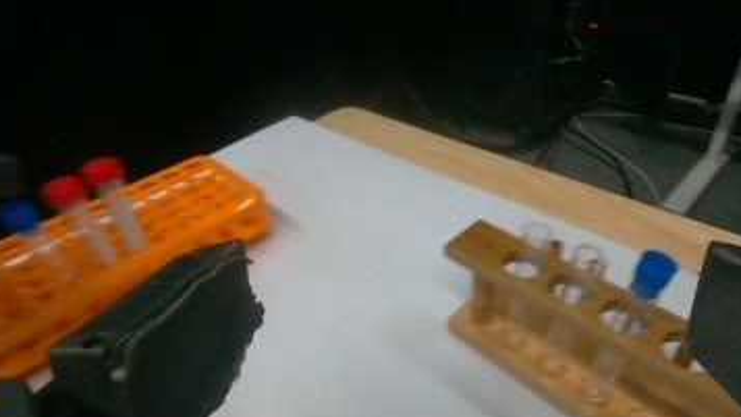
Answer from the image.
What's the real length of the blue cap @ (656, 266), longest dimension, in mm? Tell me briefly.
Answer:
21 millimetres, roughly.
Is it the blue cap @ (656, 266) or the orange rack @ (198, 206) that's closer to the camera? Tell me briefly.
Answer:
The blue cap, by the look of it.
Distance from the blue-capped test tube @ (15, 214) to the blue cap @ (656, 266), in mm? Tell me briefly.
Answer:
They're about 366 millimetres apart.
